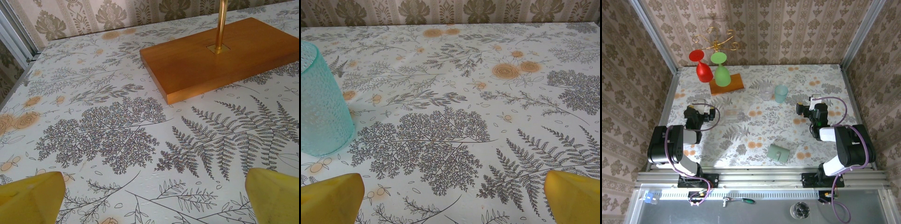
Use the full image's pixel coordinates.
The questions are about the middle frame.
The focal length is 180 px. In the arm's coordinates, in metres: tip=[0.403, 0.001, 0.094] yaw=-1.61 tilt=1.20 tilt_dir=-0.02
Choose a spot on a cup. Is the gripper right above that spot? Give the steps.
Cup: at (322, 107)
Spot straight below the gripper: (456, 219)
Gap right in the picture: about -0.110 m
Gap up in the picture: about 0.070 m
Picture right, in the arm's axes = (cos(yaw), sin(yaw)) = (cos(-1.61), sin(-1.61)) = (-0.039, -0.999)
Picture up, in the arm's axes = (-sin(yaw), cos(yaw)) = (0.999, -0.039)
Move = gap right * picture right + gap up * picture up = -0.110 * (-0.039, -0.999) + 0.070 * (0.999, -0.039) = (0.074, 0.107) m
Goal = tip + move = (0.403, 0.001) + (0.074, 0.107) = (0.477, 0.108) m
Distance to move = sqrt(0.074^2 + 0.107^2) = 0.130 m
Lined up (within 0.02 m)? 0.130 >= 0.02, so no
